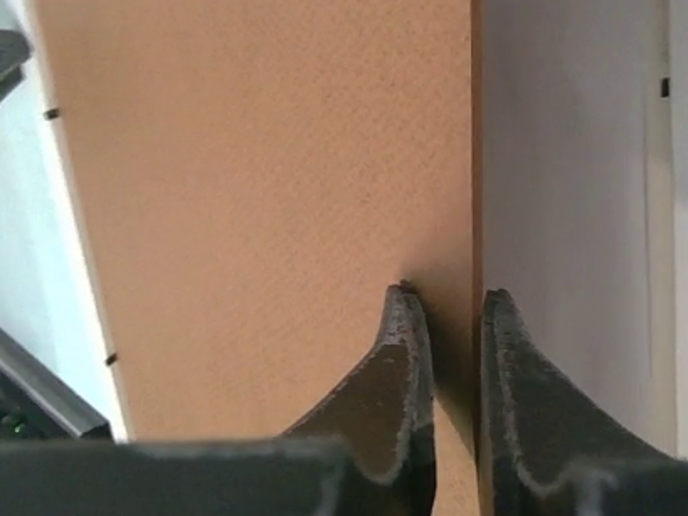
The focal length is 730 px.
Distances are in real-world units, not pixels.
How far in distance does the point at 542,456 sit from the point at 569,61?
0.441 ft

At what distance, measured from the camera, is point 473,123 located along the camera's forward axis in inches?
4.96

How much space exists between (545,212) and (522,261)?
1.5cm

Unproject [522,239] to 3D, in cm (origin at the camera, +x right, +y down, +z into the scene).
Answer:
(4.9, -0.5, 19.3)

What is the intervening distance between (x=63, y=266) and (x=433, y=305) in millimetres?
381

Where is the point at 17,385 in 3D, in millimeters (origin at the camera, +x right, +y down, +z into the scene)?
(-238, 94, 591)

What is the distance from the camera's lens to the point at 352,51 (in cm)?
15.1

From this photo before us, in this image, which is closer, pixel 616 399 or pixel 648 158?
pixel 648 158

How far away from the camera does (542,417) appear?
81 mm

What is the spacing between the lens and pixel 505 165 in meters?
0.190

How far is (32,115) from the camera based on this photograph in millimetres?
444

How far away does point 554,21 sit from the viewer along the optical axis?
6.94 inches

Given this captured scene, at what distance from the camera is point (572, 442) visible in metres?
0.073

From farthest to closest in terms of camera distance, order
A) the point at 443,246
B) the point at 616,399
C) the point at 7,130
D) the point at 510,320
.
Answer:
the point at 7,130
the point at 616,399
the point at 443,246
the point at 510,320

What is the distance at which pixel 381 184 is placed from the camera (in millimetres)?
154

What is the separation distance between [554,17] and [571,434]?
0.433ft

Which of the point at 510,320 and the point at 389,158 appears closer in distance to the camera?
the point at 510,320

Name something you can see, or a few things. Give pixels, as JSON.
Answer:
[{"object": "backing board", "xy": [256, 69]}]
